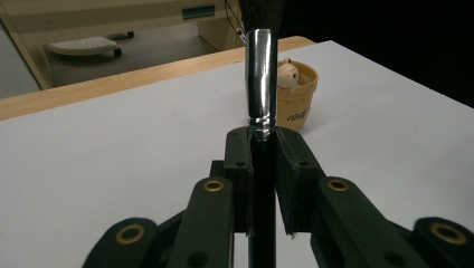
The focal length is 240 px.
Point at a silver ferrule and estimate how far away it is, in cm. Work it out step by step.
Position in the image: (262, 38)
Endpoints: (261, 29), (261, 139)
Size in pixels = 139 - 29 = 110 px
Physical size ≈ 3.9 cm
Depth = focal length × physical size / size in pixels = 240 × 3.9 / 110 = 8.5 cm
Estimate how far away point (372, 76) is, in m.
0.48
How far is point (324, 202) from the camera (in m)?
0.06
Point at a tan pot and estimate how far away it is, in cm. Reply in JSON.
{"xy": [295, 97], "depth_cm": 29.3}
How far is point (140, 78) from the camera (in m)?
0.46
